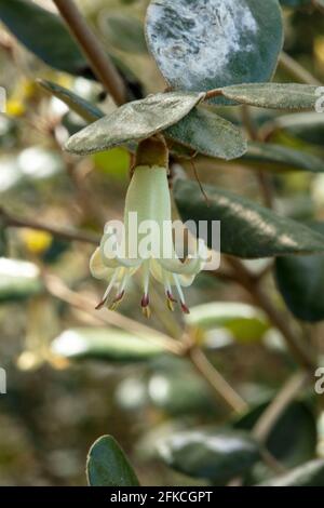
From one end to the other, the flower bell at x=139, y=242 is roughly 0.032 metres.
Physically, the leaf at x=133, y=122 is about 0.024 metres in length.
